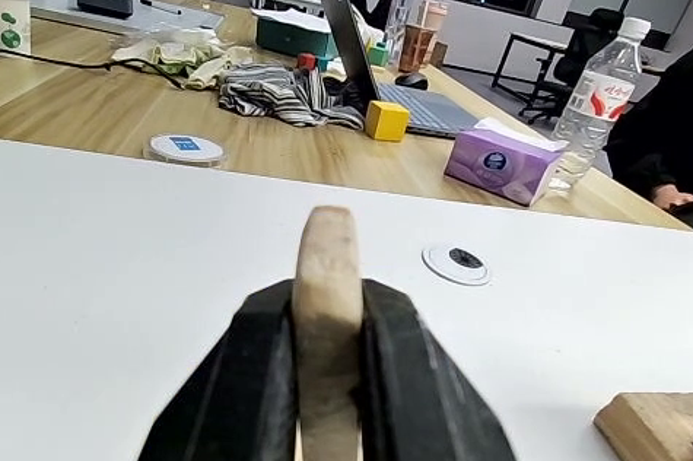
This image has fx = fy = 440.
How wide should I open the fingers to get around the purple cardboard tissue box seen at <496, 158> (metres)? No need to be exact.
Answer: Approx. 0.08 m.
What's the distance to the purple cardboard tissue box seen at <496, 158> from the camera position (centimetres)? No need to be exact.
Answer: Approx. 54 cm.
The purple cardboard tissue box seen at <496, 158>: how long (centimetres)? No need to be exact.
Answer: Approx. 12 cm.
